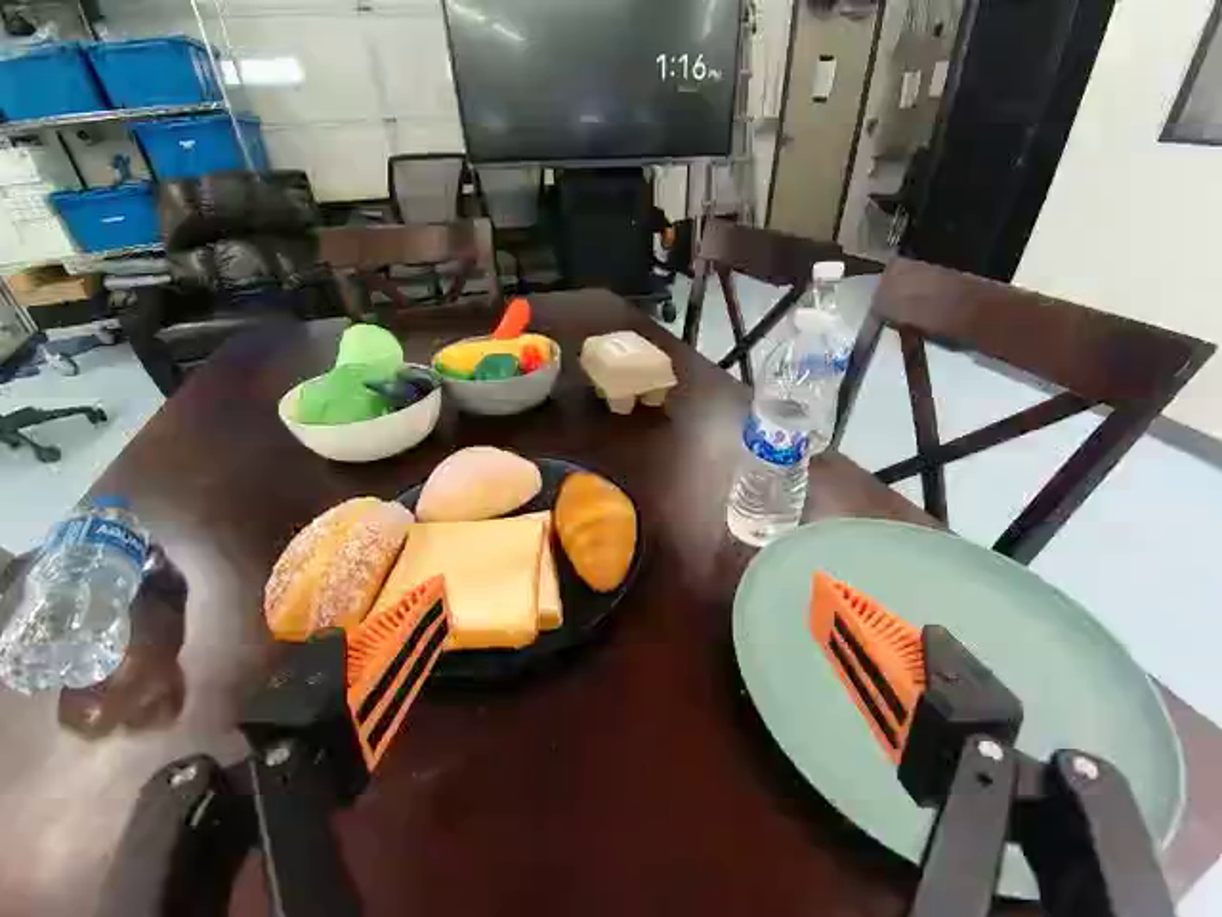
Give an estimate of the overall length of the bun at 329,574. Report lengths in cm. Round it. Reply in plain English.
I'd put the bun at 329,574 at 11 cm.

